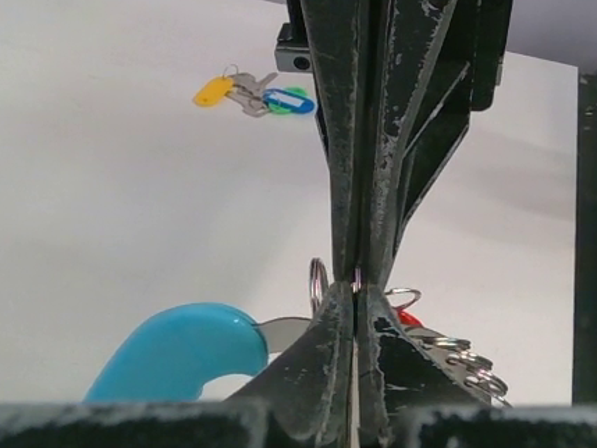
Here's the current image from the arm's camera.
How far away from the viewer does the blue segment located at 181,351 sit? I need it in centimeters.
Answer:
16.9 centimeters
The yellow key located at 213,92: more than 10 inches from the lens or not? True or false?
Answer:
true
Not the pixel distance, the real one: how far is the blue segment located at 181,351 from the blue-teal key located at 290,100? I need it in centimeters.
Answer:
40.5 centimeters
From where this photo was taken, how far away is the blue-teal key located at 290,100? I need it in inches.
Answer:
21.5 inches
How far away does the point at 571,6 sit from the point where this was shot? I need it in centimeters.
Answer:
65.8 centimeters
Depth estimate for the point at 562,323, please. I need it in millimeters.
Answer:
363 millimeters
